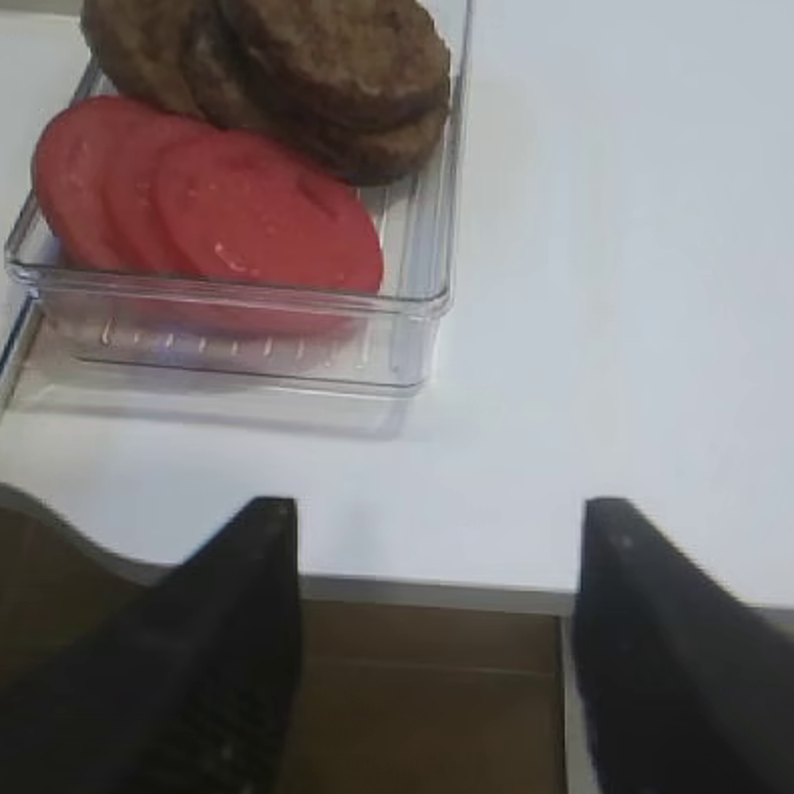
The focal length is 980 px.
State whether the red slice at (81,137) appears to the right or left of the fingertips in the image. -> left
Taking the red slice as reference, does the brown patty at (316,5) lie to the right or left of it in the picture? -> right
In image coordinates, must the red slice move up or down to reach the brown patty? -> up
